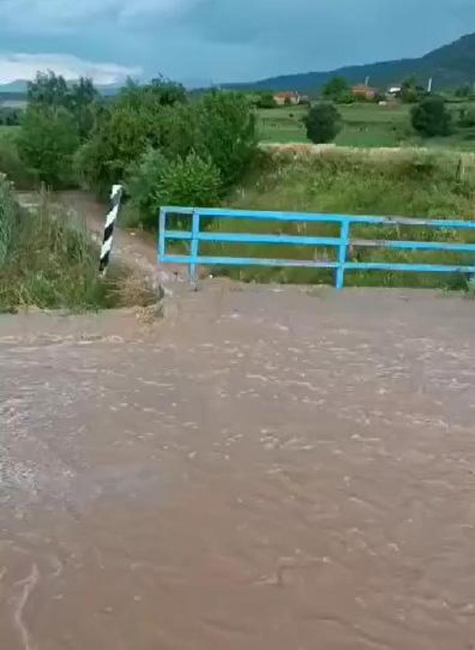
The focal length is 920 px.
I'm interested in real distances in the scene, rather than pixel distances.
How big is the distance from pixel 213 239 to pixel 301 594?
764 cm

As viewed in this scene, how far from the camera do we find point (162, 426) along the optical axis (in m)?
6.66

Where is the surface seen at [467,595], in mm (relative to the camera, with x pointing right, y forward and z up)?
(1085, 4355, -1272)

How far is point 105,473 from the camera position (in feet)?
18.7

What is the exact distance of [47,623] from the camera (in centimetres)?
404

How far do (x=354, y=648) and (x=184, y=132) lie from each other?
65.0ft

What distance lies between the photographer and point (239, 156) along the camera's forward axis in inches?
854

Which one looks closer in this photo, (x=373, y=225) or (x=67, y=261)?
(x=67, y=261)

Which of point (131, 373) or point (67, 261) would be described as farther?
point (67, 261)

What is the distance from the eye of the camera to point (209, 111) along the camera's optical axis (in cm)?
2197

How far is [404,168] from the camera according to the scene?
64.7ft

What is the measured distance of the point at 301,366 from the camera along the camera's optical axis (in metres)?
8.41

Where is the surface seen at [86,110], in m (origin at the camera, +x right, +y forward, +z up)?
(-5.38, 32.84, 7.60)

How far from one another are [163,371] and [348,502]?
319 centimetres

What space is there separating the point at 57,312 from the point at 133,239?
9.19m

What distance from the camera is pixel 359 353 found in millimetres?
8953

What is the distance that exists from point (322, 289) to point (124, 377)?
452cm

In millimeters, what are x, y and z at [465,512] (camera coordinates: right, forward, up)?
(1296, 5258, -1063)

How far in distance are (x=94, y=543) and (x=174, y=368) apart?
362cm

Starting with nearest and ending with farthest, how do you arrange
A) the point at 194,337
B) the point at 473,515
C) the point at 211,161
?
the point at 473,515 < the point at 194,337 < the point at 211,161

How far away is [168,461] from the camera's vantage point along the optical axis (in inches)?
234

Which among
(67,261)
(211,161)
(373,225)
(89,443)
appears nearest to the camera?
(89,443)

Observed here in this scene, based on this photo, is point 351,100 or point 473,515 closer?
point 473,515
